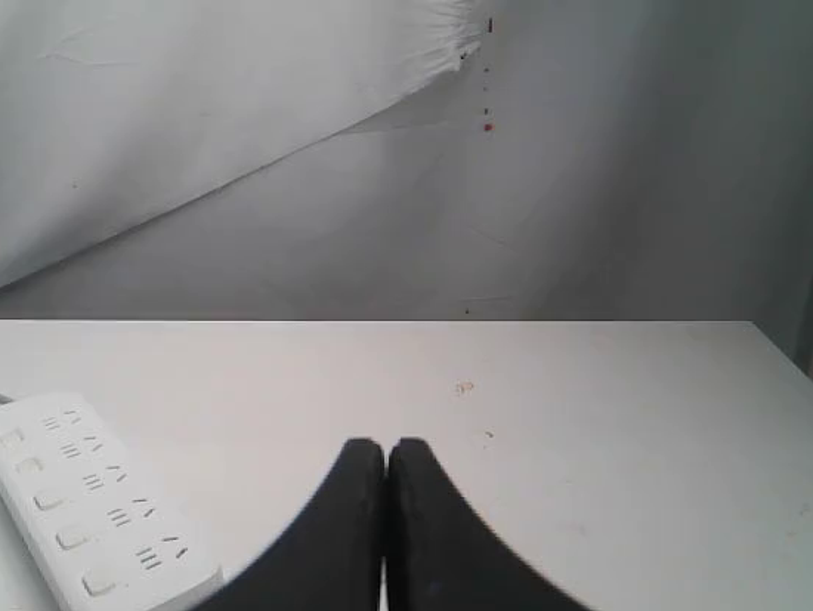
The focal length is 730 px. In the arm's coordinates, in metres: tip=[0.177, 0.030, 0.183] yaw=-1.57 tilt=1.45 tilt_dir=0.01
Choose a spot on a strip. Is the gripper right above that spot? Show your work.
Strip: pixel (93, 514)
Where the gripper would land: below the picture
Offset right in the picture: about -0.165 m
Offset up in the picture: about 0.230 m
Picture right, in the arm's axes = (cos(yaw), sin(yaw)) = (cos(-1.57), sin(-1.57)) = (0.001, -1.000)
Picture up, in the arm's axes = (-sin(yaw), cos(yaw)) = (1.000, 0.001)
Move = offset right * picture right + offset up * picture up = -0.165 * (0.001, -1.000) + 0.230 * (1.000, 0.001) = (0.230, 0.165) m
New position = tip + move = (0.177, 0.030) + (0.230, 0.165) = (0.407, 0.195) m
Length of the move = sqrt(0.230^2 + 0.165^2) = 0.283 m
Lined up (within 0.02 m)? 0.283 >= 0.02, so no
